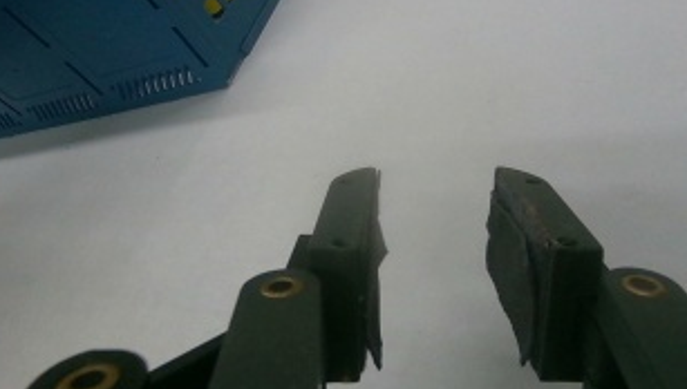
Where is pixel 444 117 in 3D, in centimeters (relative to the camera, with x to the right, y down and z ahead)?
(3.7, -2.9, 17.6)

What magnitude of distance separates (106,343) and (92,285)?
0.035m

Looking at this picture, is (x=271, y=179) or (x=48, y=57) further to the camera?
(x=48, y=57)

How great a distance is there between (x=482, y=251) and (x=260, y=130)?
0.125m

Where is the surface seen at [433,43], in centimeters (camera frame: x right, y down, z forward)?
(3.9, -6.6, 20.6)

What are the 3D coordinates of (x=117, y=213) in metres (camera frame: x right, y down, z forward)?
(-0.105, 0.009, 0.240)

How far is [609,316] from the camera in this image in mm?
62

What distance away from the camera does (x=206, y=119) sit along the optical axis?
10.00 inches

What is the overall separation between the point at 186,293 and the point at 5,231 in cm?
15.8

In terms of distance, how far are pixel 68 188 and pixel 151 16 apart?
10.8cm

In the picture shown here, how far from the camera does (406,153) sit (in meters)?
0.175

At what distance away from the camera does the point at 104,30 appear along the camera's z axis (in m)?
0.249

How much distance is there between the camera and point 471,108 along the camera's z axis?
6.81 inches

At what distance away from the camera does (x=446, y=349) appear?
0.127 meters

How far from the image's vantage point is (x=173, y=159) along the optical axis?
0.246 m

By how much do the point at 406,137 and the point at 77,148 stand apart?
0.218 m

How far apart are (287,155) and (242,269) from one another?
2.06 inches

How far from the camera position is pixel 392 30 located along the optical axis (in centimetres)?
22.5

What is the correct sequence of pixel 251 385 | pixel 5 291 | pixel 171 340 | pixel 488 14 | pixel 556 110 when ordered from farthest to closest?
pixel 5 291 > pixel 488 14 > pixel 171 340 > pixel 556 110 > pixel 251 385

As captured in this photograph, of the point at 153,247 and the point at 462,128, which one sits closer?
the point at 462,128

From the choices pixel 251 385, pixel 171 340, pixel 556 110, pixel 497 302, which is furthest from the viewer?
pixel 171 340

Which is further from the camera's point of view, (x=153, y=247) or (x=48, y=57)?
(x=48, y=57)

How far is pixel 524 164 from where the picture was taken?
14.9 cm
